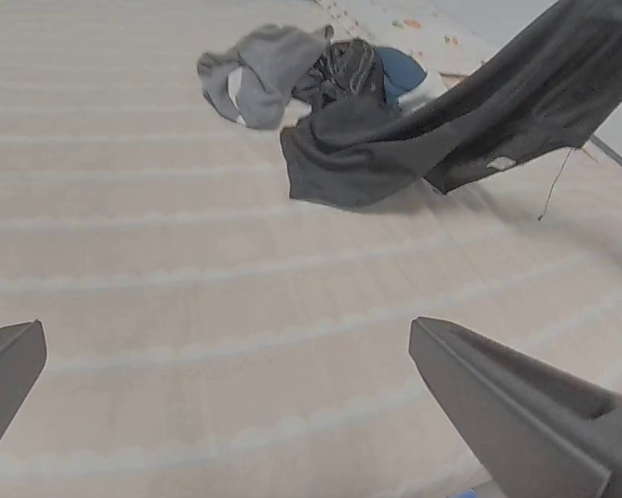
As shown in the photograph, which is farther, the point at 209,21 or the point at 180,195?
the point at 209,21

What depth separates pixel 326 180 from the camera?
505 millimetres

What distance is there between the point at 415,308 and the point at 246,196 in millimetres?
219

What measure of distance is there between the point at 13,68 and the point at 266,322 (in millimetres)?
593

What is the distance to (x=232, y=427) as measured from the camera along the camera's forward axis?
288 mm

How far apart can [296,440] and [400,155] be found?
0.315 m

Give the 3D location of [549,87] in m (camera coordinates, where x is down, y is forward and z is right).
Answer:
(-0.148, 0.364, 0.251)

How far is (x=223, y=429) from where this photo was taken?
28.4cm

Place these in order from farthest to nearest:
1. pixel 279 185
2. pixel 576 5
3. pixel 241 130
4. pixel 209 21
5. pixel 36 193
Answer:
pixel 209 21
pixel 241 130
pixel 279 185
pixel 36 193
pixel 576 5

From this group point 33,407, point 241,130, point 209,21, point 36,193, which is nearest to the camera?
point 33,407

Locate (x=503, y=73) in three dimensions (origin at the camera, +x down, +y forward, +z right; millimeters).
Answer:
(-165, 369, 204)

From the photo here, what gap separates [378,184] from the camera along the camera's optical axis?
0.487m

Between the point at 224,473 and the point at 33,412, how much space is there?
13.8 cm

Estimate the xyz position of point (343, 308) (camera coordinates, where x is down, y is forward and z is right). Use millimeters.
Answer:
(56, 388, 31)

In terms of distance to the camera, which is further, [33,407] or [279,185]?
[279,185]

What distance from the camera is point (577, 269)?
1.698 ft

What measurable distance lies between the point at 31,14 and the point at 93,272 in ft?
2.651

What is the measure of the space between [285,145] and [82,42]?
0.496 m

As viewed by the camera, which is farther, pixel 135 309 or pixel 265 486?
pixel 135 309

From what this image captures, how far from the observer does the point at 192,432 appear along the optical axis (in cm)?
27.6

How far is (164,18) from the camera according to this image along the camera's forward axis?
0.825 m

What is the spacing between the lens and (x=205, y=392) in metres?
0.299

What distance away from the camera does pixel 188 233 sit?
39.6cm
